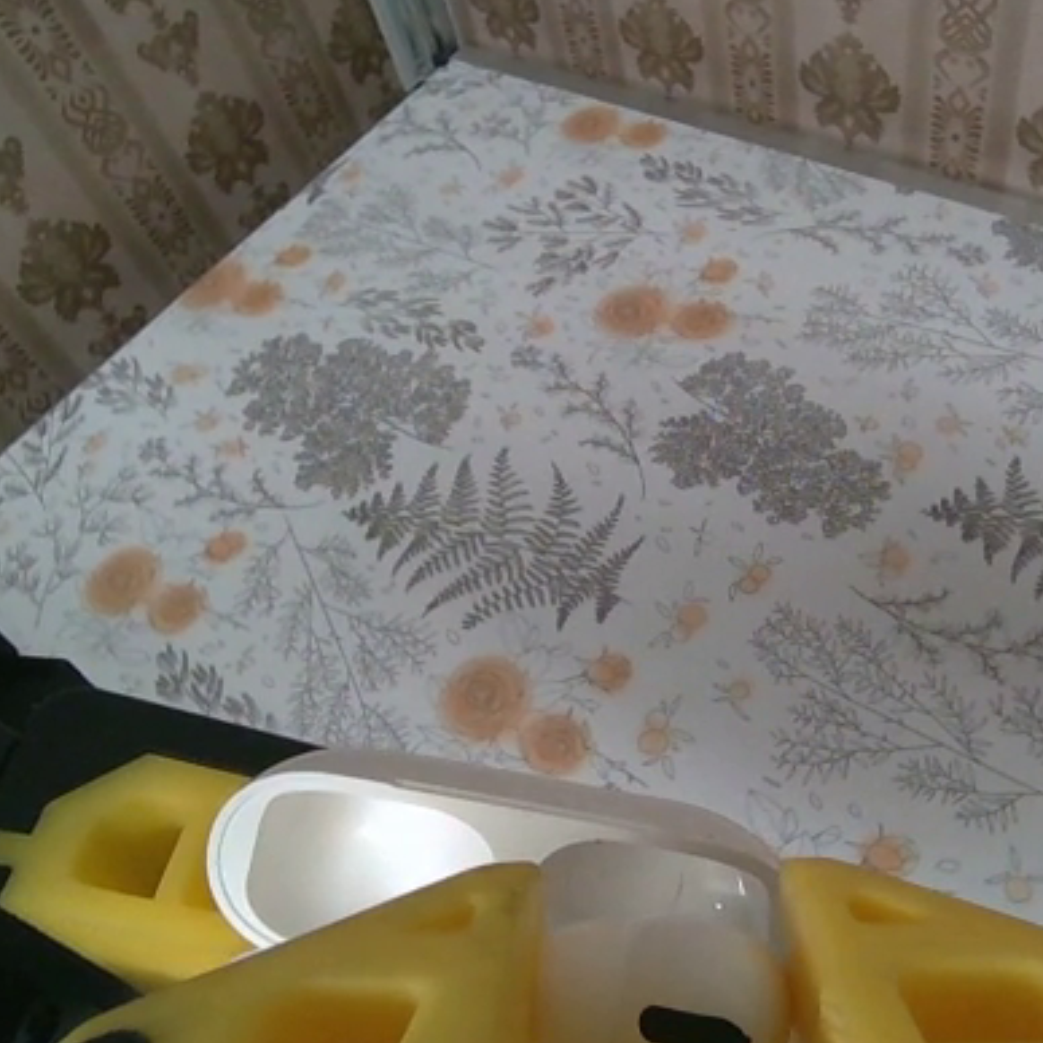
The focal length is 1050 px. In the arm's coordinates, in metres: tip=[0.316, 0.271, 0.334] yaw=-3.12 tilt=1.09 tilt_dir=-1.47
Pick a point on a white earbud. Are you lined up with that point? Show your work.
White earbud: pixel (646, 974)
Spot straight below the gripper: (661, 909)
Offset right in the image ≈ -0.001 m
Offset up in the image ≈ -0.006 m
Image right, in the arm's axes = (cos(yaw), sin(yaw)) = (cos(-3.12), sin(-3.12)) = (-1.000, -0.022)
Image up, in the arm's axes = (-sin(yaw), cos(yaw)) = (0.022, -1.000)
Move = offset right × image right + offset up × image up = -0.001 × (-1.000, -0.022) + (-0.006) × (0.022, -1.000) = (0.001, 0.006) m
Target = tip + move = (0.316, 0.271) + (0.001, 0.006) = (0.317, 0.277) m
Distance to move = √(0.001² + 0.006²) = 0.006 m
Lined up (within 0.02 m)? 0.006 < 0.02, so yes
